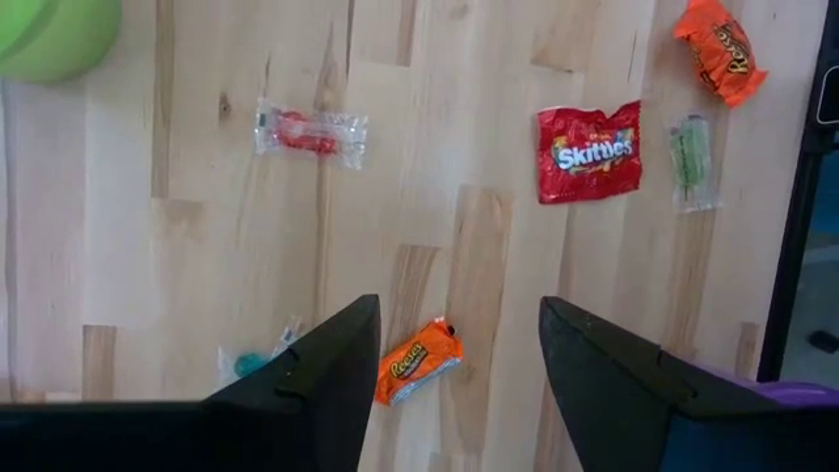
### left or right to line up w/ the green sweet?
Right.

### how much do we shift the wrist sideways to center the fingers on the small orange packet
1.5 centimeters to the left.

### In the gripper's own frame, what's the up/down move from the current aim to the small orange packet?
13.7 centimeters down.

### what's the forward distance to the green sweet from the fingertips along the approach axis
22.6 centimeters.

